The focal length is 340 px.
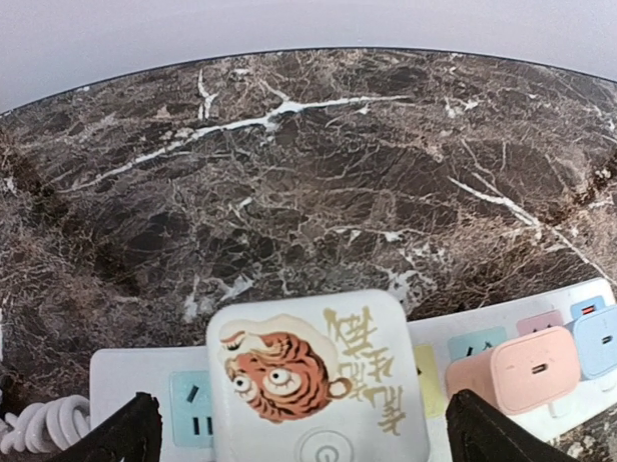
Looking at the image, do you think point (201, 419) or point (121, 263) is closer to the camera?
point (201, 419)

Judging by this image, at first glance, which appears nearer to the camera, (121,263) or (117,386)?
(117,386)

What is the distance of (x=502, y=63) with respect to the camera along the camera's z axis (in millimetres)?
318

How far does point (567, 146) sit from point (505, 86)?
0.089m

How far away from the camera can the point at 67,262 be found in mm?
189

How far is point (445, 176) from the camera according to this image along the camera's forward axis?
0.753ft

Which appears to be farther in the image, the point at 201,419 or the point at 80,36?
the point at 80,36

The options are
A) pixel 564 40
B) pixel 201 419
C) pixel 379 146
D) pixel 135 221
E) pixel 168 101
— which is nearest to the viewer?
pixel 201 419

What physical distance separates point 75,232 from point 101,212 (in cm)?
2.4

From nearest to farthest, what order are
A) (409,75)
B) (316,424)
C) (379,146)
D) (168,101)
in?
(316,424), (379,146), (168,101), (409,75)

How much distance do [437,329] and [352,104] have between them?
0.187 m

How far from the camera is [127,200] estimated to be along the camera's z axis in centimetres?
21.3

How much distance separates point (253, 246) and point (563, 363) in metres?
0.168

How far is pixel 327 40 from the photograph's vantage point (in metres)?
0.325

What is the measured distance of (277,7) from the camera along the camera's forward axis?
0.939ft

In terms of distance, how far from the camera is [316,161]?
23.1cm

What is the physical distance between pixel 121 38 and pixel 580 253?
45.3cm

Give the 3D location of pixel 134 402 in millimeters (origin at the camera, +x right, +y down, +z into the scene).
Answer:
(-48, 48, 79)

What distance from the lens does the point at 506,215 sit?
0.216 m

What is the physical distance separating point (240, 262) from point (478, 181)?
0.574ft

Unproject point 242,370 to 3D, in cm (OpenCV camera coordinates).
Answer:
(-1.7, 3.6, 8.3)

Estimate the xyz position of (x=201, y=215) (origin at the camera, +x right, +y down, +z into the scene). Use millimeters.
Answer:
(-67, -10, 209)

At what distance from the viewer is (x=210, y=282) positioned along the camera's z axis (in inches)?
7.37
